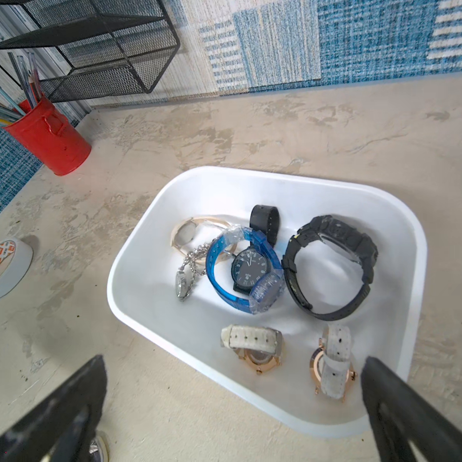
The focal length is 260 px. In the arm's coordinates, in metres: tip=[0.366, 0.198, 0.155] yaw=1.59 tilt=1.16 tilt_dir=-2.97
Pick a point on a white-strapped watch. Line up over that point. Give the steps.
White-strapped watch: at (252, 342)
Going straight down, the gripper lands at: (278, 403)
Gap right in the image ≈ -0.015 m
Gap up in the image ≈ 0.034 m
Image right, in the arm's axes = (cos(yaw), sin(yaw)) = (cos(1.59), sin(1.59)) = (-0.019, 1.000)
Image up, in the arm's axes = (-sin(yaw), cos(yaw)) = (-1.000, -0.019)
Move = gap right × image right + gap up × image up = -0.015 × (-0.019, 1.000) + 0.034 × (-1.000, -0.019) = (-0.034, -0.016) m
Goal = tip + move = (0.366, 0.198) + (-0.034, -0.016) = (0.332, 0.182) m
Distance to move = √((-0.034)² + (-0.016)²) = 0.038 m
Lined up to begin with (within 0.02 m)? 0.038 ≥ 0.02, so no
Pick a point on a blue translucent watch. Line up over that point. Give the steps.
Blue translucent watch: at (268, 287)
Going straight down, the gripper lands at: (278, 403)
Gap right in the image ≈ -0.006 m
Gap up in the image ≈ 0.081 m
Image right, in the arm's axes = (cos(yaw), sin(yaw)) = (cos(1.59), sin(1.59)) = (-0.019, 1.000)
Image up, in the arm's axes = (-sin(yaw), cos(yaw)) = (-1.000, -0.019)
Move = gap right × image right + gap up × image up = -0.006 × (-0.019, 1.000) + 0.081 × (-1.000, -0.019) = (-0.081, -0.008) m
Goal = tip + move = (0.366, 0.198) + (-0.081, -0.008) = (0.285, 0.190) m
Distance to move = √((-0.081)² + (-0.008)²) = 0.081 m
Lined up to begin with (within 0.02 m)? 0.081 ≥ 0.02, so no
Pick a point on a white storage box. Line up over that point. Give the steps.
White storage box: at (183, 326)
Going straight down, the gripper lands at: (278, 403)
Gap right in the image ≈ -0.104 m
Gap up in the image ≈ 0.072 m
Image right, in the arm's axes = (cos(yaw), sin(yaw)) = (cos(1.59), sin(1.59)) = (-0.019, 1.000)
Image up, in the arm's axes = (-sin(yaw), cos(yaw)) = (-1.000, -0.019)
Move = gap right × image right + gap up × image up = -0.104 × (-0.019, 1.000) + 0.072 × (-1.000, -0.019) = (-0.070, -0.105) m
Goal = tip + move = (0.366, 0.198) + (-0.070, -0.105) = (0.296, 0.093) m
Distance to move = √((-0.070)² + (-0.105)²) = 0.126 m
Lined up to begin with (within 0.02 m)? 0.126 ≥ 0.02, so no
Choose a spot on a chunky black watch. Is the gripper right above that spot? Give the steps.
Chunky black watch: at (324, 228)
Going straight down, the gripper lands at: (278, 403)
Gap right in the image ≈ 0.048 m
Gap up in the image ≈ 0.116 m
Image right, in the arm's axes = (cos(yaw), sin(yaw)) = (cos(1.59), sin(1.59)) = (-0.019, 1.000)
Image up, in the arm's axes = (-sin(yaw), cos(yaw)) = (-1.000, -0.019)
Move = gap right × image right + gap up × image up = 0.048 × (-0.019, 1.000) + 0.116 × (-1.000, -0.019) = (-0.117, 0.046) m
Goal = tip + move = (0.366, 0.198) + (-0.117, 0.046) = (0.249, 0.244) m
Distance to move = √((-0.117)² + 0.046²) = 0.126 m
Lined up (within 0.02 m)? 0.126 ≥ 0.02, so no
